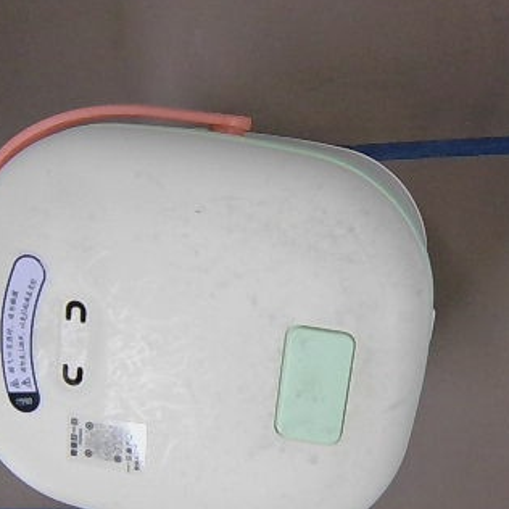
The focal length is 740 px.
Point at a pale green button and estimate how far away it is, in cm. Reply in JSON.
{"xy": [318, 353], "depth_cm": 27.5}
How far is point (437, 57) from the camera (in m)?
0.421
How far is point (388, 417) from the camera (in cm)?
28.3
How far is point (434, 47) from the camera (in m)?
0.420
